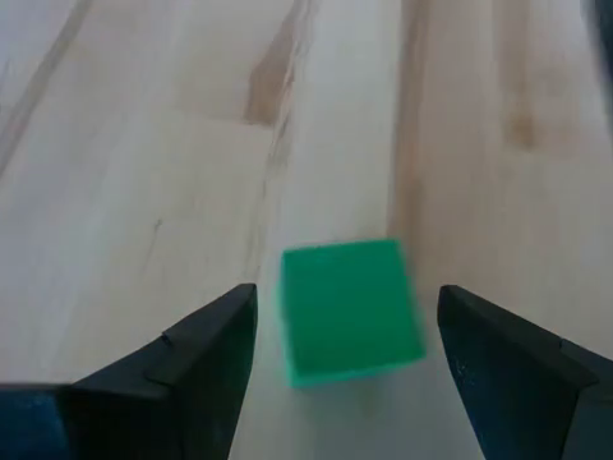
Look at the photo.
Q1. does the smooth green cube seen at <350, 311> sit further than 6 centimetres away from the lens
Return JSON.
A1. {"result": true}

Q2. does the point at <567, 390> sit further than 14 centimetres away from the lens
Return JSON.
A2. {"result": false}

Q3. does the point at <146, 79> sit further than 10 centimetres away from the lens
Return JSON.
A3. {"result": true}

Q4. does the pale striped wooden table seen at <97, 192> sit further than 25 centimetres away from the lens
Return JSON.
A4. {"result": false}

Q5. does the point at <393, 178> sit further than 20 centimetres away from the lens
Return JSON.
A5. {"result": false}

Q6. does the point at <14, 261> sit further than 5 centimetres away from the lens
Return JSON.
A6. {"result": true}

